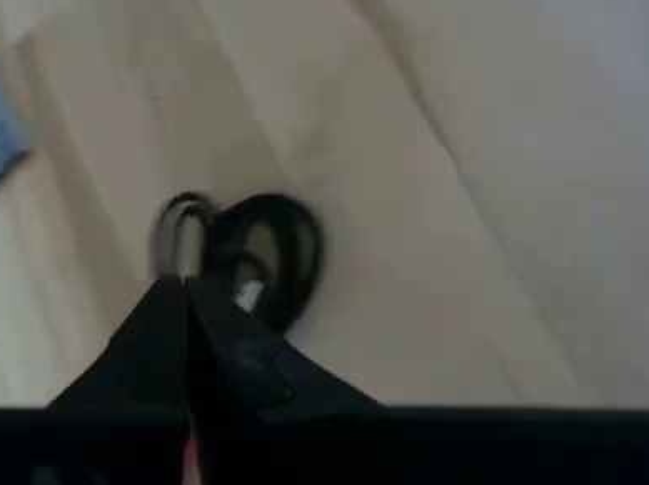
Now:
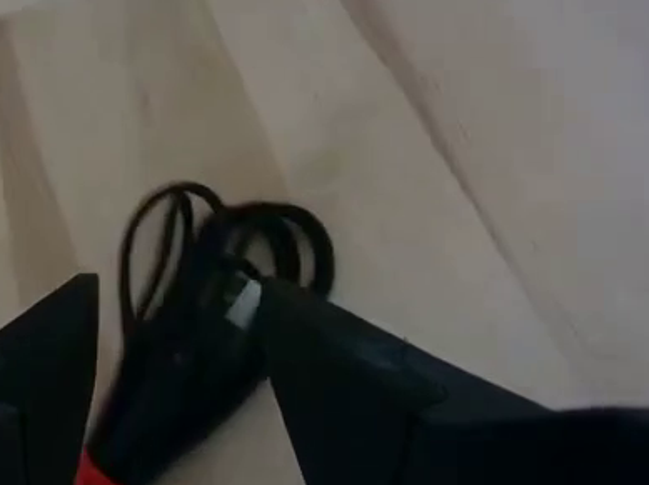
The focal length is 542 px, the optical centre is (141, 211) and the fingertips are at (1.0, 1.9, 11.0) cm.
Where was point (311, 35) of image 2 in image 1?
[293, 2]
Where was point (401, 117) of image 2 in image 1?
[382, 77]
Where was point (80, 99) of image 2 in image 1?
[103, 107]
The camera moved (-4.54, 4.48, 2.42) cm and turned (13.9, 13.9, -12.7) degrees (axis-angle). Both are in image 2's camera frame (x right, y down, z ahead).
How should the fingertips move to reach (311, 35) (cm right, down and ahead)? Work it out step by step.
Same point in image 1: (293, 2)
Lens distortion: small
Without the rotation = (293, 2) rotated by (-13.9, -13.9, 12.7) degrees = (178, 168)
Parallax in x = 178 − 311 = -133 px
Pixels from centre = 178 − 141 = 37 px
Depth = (focal length × move right − pixels from centre × move ahead) / parallax = (542 × (-4.54) − 37 × 2.42) / (-133) = (-2460.68 − 89.54) / (-133) = -2550.22 / (-133) = 19.2 cm
Right of the camera = (x − centre x) × depth / focal length = (311 − 141) × 19.2 / 542 = 6.0 cm
Down from the camera = (y − centre y) × depth / focal length = (35 − 211) × 19.2 / 542 = -6.2 cm
From the fingertips = (right, down, depth) − fingertips = (6.0, -6.2, 19.2) − (1.0, 1.9, 11.0) = (5.0, -8.1, 8.2) cm
If I closed now, would that point be between the fingertips? no
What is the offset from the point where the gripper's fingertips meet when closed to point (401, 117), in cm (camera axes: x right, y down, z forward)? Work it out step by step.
Same point in image 1: (382, 77)
Lens distortion: small
Without the rotation = (382, 77) rotated by (-13.9, -13.9, 12.7) degrees = (242, 252)
Parallax in x = 242 − 401 = -159 px
Pixels from centre = 242 − 141 = 101 px
Depth = (focal length × move right − pixels from centre × move ahead) / parallax = (542 × (-4.54) − 101 × 2.42) / (-159) = (-2460.68 − 244.42) / (-159) = -2705.1 / (-159) = 17.0 cm
Right of the camera = (x − centre x) × depth / focal length = (401 − 141) × 17.0 / 542 = 8.2 cm
Down from the camera = (y − centre y) × depth / focal length = (117 − 211) × 17.0 / 542 = -2.9 cm
From the fingertips = (right, down, depth) − fingertips = (8.2, -2.9, 17.0) − (1.0, 1.9, 11.0) = (7.2, -4.8, 6.0) cm
If I closed now, would that point be between the fingertips? no
